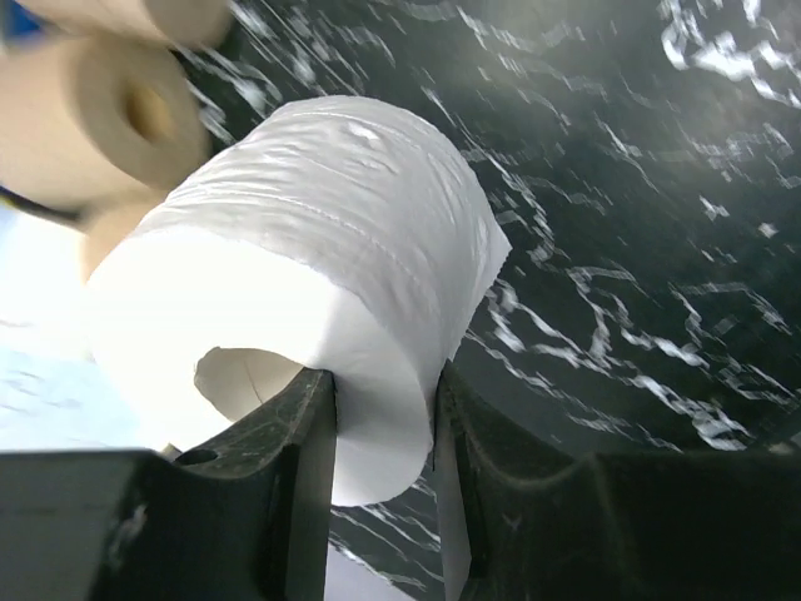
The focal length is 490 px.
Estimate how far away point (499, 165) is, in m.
0.330
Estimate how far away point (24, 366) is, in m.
0.460
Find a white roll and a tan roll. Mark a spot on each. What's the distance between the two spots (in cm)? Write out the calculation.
White roll: pixel (338, 244), depth ≈ 11.1 cm
Tan roll: pixel (102, 119), depth ≈ 30.2 cm
Difference across the image ≈ 19.6 cm
Depth difference = 30.2 - 11.1 = 19.1 cm
Straight-line distance = √(difference across the image² + depth difference²) = √(19.6² + 19.1²) = 27.4 cm
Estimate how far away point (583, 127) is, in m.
0.305
